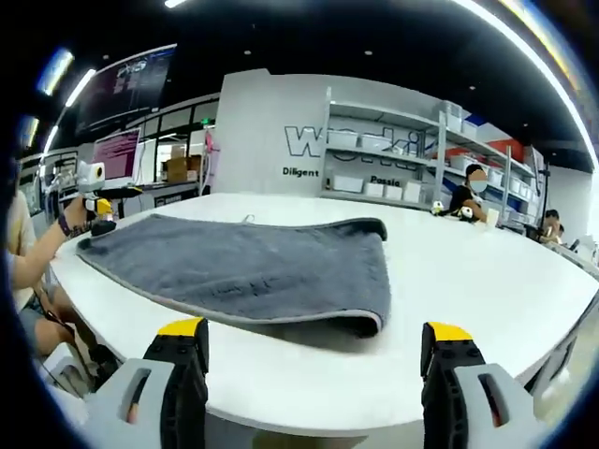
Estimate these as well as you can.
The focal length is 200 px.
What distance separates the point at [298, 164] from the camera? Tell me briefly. 2.72 m from the camera.
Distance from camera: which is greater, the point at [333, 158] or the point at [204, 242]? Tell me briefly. The more distant is the point at [333, 158].
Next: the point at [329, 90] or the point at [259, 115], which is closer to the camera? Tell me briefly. Should be the point at [329, 90].
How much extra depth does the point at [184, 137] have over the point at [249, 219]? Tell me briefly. by 2.49 m
